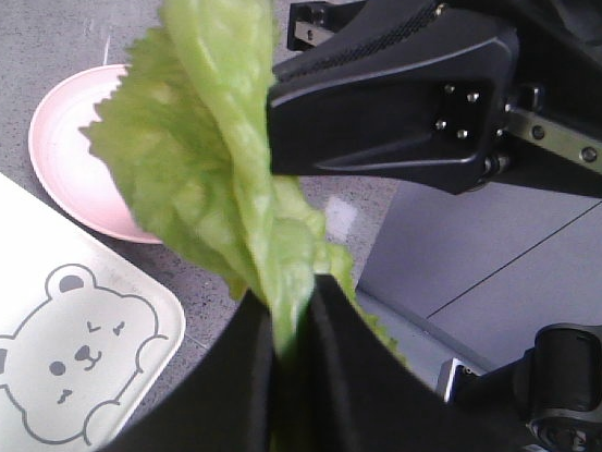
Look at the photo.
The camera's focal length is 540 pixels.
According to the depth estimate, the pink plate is 453 mm from the camera.
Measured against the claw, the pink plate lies left.
